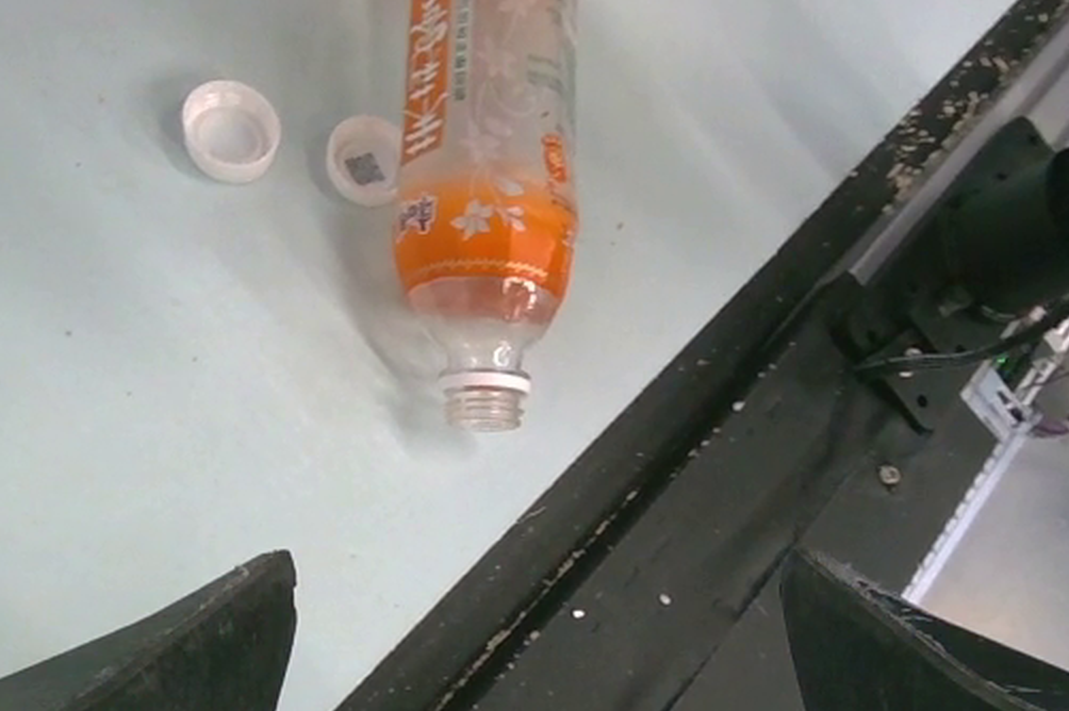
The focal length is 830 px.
Does the small white cap at x=231, y=122 fall inside the left half of the frame? -> Yes.
To push the labelled bottle at x=486, y=226 closer to the small white cap at x=231, y=122, which way in the camera image should the gripper shove it, right or left? -> Left.
